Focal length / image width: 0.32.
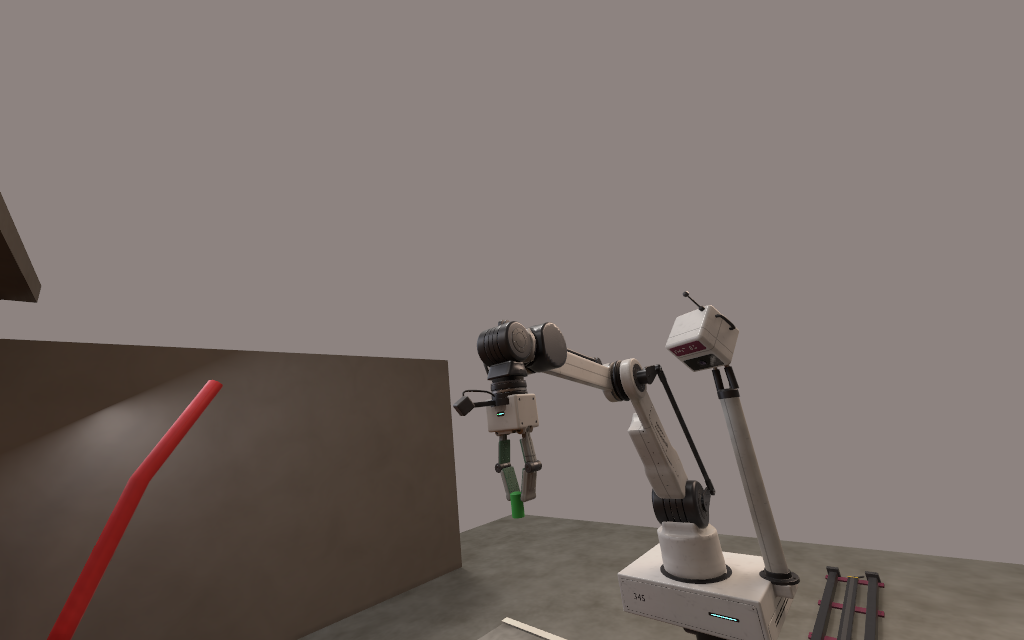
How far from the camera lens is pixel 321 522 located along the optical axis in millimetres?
3076

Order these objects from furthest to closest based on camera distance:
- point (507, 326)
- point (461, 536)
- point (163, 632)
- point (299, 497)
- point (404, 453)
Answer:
point (461, 536) > point (404, 453) > point (299, 497) > point (163, 632) > point (507, 326)

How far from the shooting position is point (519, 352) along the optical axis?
2.084ft

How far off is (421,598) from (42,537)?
2.498m

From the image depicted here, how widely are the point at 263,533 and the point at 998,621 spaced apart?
4.642 metres

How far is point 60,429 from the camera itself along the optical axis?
2257 millimetres

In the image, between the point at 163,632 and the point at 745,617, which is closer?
the point at 745,617

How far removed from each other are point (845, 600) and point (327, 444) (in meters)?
3.955

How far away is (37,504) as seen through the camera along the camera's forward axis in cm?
212.3

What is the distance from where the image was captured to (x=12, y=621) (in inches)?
77.41

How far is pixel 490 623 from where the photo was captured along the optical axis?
2.651m

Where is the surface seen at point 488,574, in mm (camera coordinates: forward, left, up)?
(3552, 228, -2466)

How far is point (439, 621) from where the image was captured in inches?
109.01

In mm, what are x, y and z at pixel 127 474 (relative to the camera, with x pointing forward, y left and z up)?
(2397, 2514, -1010)

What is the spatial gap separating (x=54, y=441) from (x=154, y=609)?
1.213 metres

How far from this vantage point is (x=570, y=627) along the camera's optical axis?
8.120 feet

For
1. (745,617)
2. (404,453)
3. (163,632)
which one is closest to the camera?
(745,617)

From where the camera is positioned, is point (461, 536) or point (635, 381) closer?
point (635, 381)

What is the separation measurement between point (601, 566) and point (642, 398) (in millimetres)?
3207

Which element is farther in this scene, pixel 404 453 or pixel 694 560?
pixel 404 453

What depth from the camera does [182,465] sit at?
2.588 m

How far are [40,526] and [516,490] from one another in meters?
3.236

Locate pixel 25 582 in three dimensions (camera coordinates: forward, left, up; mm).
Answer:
(2026, 2689, -1451)
